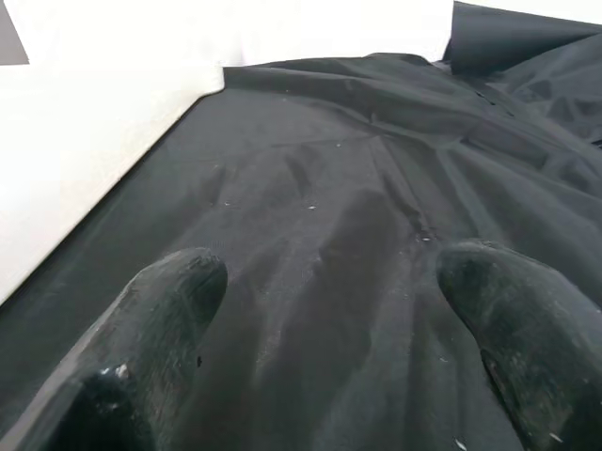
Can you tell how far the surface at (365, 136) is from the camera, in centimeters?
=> 25.2 cm or so.
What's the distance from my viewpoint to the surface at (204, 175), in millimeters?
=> The depth is 208 mm.
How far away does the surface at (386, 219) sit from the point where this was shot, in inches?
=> The surface at (386, 219) sits about 6.9 in away.
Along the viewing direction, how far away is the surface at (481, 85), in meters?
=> About 0.340 m from the camera.
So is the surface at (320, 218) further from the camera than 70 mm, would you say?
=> yes
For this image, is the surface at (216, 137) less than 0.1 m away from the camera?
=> no
